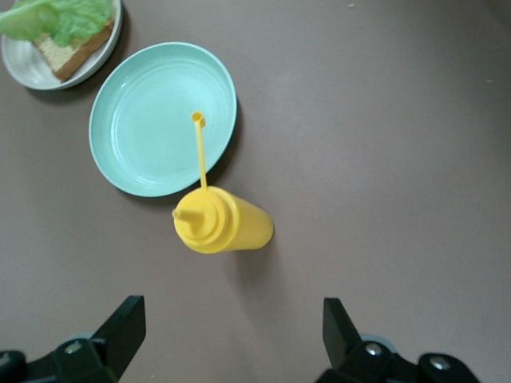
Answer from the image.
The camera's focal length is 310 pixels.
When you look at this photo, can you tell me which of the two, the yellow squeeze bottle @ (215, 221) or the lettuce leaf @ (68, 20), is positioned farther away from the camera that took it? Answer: The lettuce leaf
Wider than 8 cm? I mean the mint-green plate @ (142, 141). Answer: Yes
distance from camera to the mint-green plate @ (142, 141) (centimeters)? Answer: Around 39.7 cm
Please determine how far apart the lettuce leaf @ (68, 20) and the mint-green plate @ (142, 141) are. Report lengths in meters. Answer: Around 0.201 m
